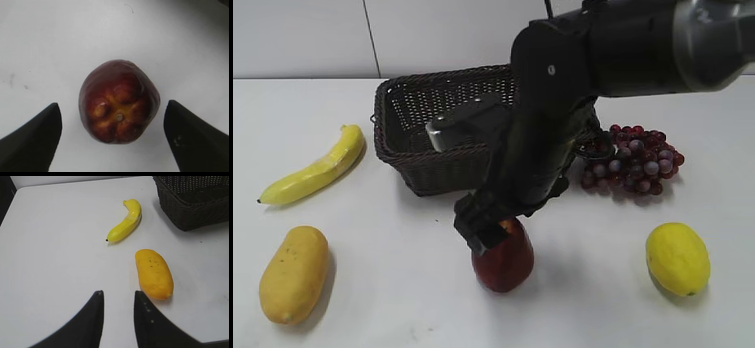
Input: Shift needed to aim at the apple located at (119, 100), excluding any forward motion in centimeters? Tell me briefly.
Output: 0.3 centimeters right and 1.5 centimeters up.
